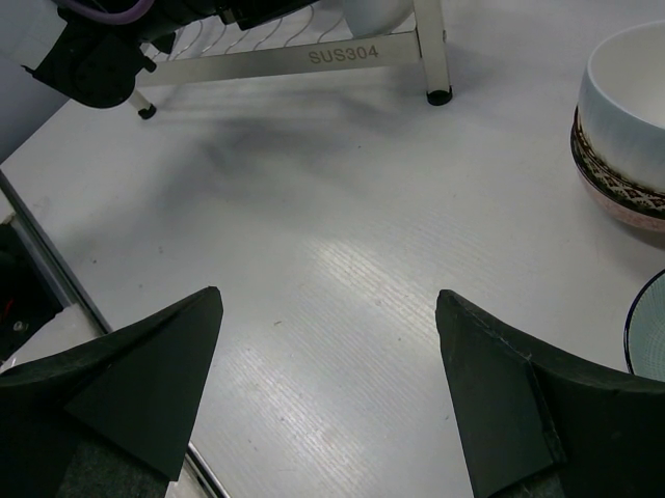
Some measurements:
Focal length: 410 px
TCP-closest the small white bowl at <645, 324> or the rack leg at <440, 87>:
small white bowl
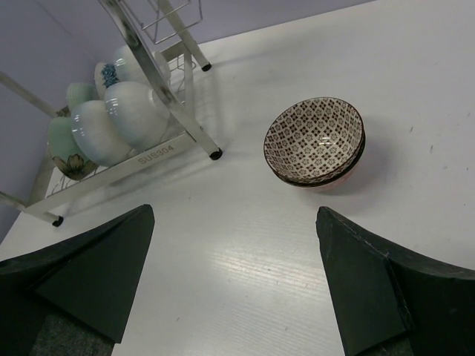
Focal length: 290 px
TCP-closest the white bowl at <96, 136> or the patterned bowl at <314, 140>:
patterned bowl
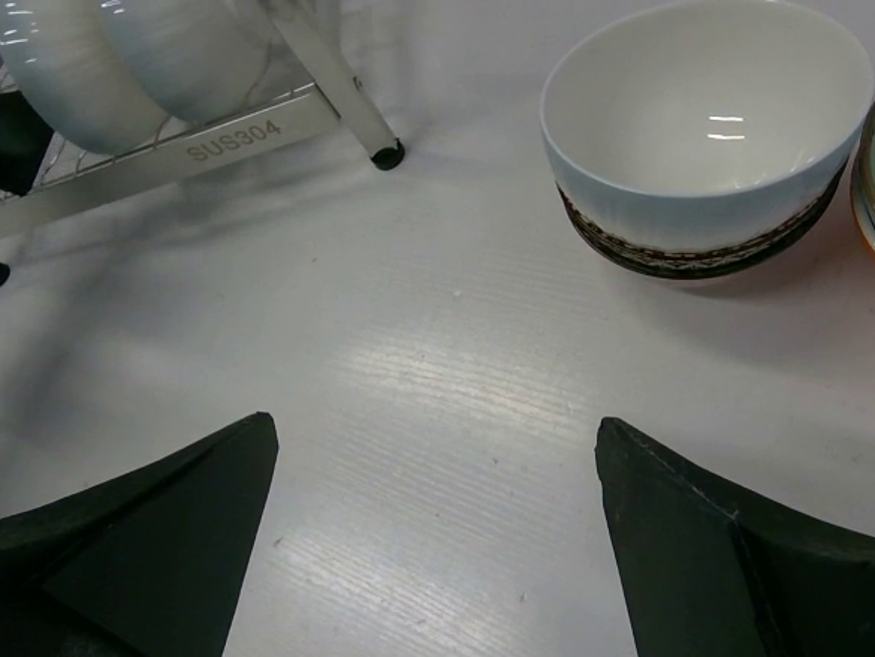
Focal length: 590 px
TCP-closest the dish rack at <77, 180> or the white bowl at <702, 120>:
white bowl
